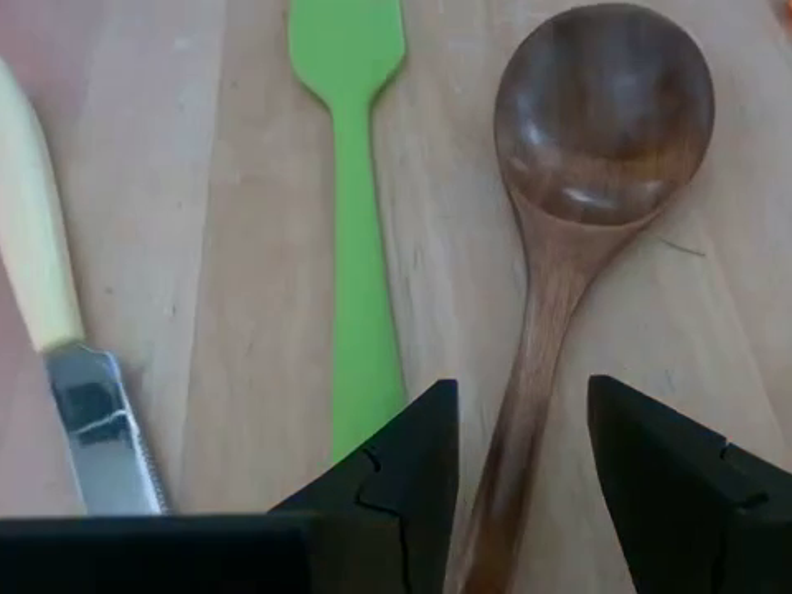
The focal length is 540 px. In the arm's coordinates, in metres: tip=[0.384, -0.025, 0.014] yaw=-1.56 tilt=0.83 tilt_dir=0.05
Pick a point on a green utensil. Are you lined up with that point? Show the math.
Green utensil: at (345, 32)
Where the gripper would land if lowered vertically: (517, 413)
Gap right in the image ≈ -0.053 m
Gap up in the image ≈ 0.132 m
Image right, in the arm's axes = (cos(yaw), sin(yaw)) = (cos(-1.56), sin(-1.56)) = (0.011, -1.000)
Image up, in the arm's axes = (-sin(yaw), cos(yaw)) = (1.000, 0.011)
Move = gap right × image right + gap up × image up = -0.053 × (0.011, -1.000) + 0.132 × (1.000, 0.011) = (0.131, 0.054) m
Target = tip + move = (0.384, -0.025) + (0.131, 0.054) = (0.515, 0.029) m
Length of the move = √(0.131² + 0.054²) = 0.142 m
Lined up (within 0.02 m)? 0.142 ≥ 0.02, so no
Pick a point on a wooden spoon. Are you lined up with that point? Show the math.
Wooden spoon: at (606, 93)
Where the gripper would land if lowered vertically: (517, 413)
Gap right in the image ≈ 0.025 m
Gap up in the image ≈ 0.077 m
Image right, in the arm's axes = (cos(yaw), sin(yaw)) = (cos(-1.56), sin(-1.56)) = (0.011, -1.000)
Image up, in the arm's axes = (-sin(yaw), cos(yaw)) = (1.000, 0.011)
Move = gap right × image right + gap up × image up = 0.025 × (0.011, -1.000) + 0.077 × (1.000, 0.011) = (0.077, -0.024) m
Target = tip + move = (0.384, -0.025) + (0.077, -0.024) = (0.461, -0.049) m
Length of the move = √(0.077² + (-0.024)²) = 0.081 m
Lined up (within 0.02 m)? 0.081 ≥ 0.02, so no
